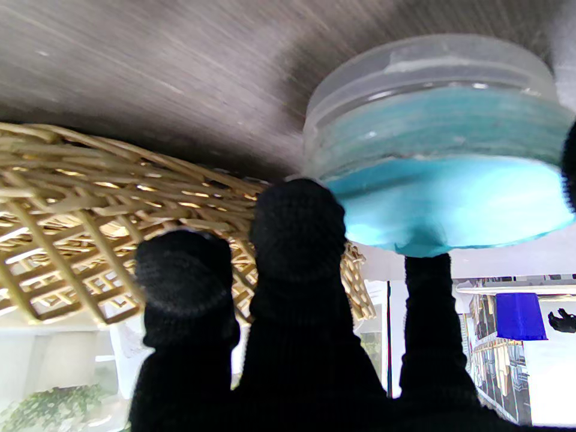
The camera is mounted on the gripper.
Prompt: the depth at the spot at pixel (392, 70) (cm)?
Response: 8.5cm.

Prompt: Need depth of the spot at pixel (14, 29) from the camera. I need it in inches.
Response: 3.7in.

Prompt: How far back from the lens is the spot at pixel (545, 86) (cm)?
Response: 8.3cm.

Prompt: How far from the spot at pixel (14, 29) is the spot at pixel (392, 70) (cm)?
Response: 10.2cm.

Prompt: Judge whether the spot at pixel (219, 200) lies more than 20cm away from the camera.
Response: No.

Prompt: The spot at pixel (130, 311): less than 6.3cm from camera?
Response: No.

